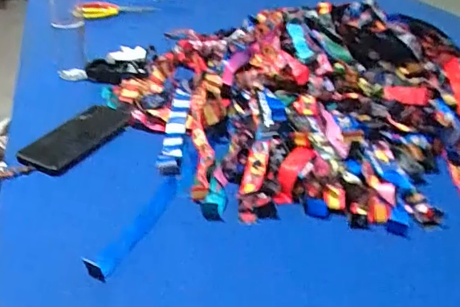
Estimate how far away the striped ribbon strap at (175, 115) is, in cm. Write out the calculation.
Edge pixels: (186, 68), (166, 175)
Actual span ≈ 15.5 cm
Apparent span = √((186 − 166)² + (175 − 68)²) = 109 px
Focal length ≈ 470 px
Depth = focal length × actual span ÷ apparent span = 470 × 15.5 ÷ 109 = 66.8 cm
